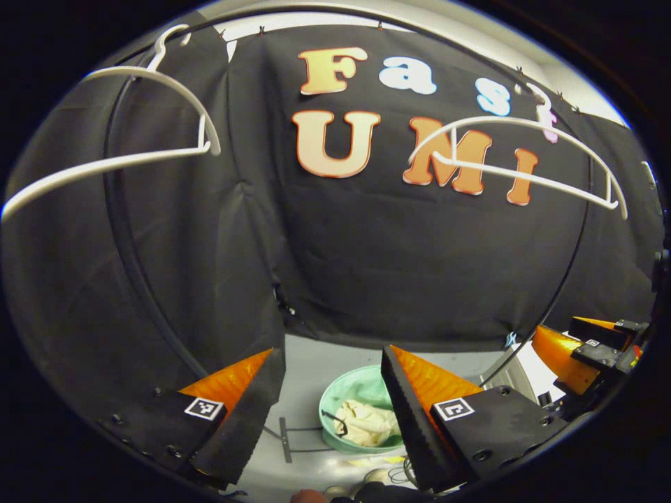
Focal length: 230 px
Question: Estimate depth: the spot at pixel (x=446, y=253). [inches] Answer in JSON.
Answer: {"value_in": 38.2}

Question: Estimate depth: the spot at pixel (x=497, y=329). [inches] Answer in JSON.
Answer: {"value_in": 47.1}

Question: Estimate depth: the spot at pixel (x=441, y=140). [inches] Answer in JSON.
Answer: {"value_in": 28.7}

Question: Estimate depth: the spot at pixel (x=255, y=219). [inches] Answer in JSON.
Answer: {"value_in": 38.6}

